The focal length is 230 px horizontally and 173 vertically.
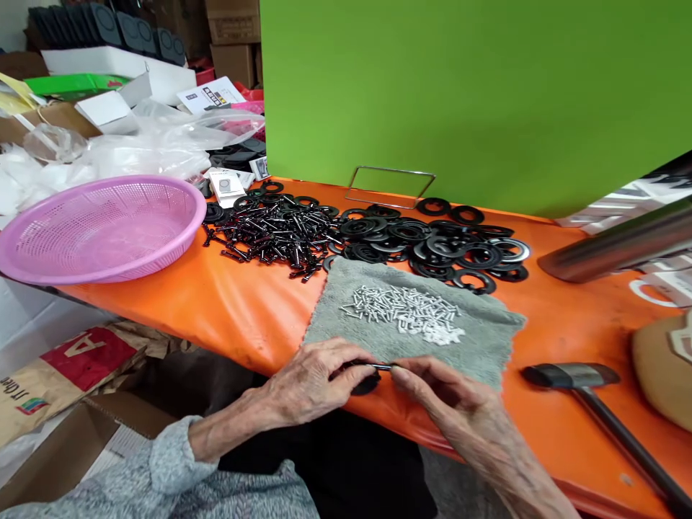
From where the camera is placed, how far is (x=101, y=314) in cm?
48.0

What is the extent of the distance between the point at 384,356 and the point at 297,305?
0.444ft

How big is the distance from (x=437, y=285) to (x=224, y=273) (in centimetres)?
33.0

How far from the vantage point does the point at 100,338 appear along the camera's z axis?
0.418 m

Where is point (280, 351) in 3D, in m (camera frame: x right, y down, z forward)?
(-0.083, 0.161, 0.288)

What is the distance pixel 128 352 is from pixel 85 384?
0.114 meters

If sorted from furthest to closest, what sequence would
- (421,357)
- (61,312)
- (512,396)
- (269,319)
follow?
(61,312) → (512,396) → (269,319) → (421,357)

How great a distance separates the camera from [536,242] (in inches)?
21.95

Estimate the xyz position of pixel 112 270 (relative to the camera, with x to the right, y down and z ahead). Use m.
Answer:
(-0.290, 0.020, 0.205)

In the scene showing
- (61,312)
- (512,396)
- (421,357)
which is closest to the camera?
(421,357)

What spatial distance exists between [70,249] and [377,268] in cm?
57.5

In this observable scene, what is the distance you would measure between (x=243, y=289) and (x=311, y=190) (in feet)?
1.186

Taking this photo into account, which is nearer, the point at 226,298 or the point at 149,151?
the point at 226,298

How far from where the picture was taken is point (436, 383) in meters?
0.290

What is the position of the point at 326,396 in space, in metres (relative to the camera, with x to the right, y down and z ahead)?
(-0.018, 0.161, 0.207)

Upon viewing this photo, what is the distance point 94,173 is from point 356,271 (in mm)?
615

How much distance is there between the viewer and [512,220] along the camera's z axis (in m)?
0.599

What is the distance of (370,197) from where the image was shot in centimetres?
56.7

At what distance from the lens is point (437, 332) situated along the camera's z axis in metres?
0.367

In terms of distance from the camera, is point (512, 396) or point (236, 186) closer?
point (512, 396)

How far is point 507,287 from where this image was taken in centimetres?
47.6

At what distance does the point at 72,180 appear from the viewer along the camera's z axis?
0.957 ft

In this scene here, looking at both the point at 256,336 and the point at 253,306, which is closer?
the point at 256,336
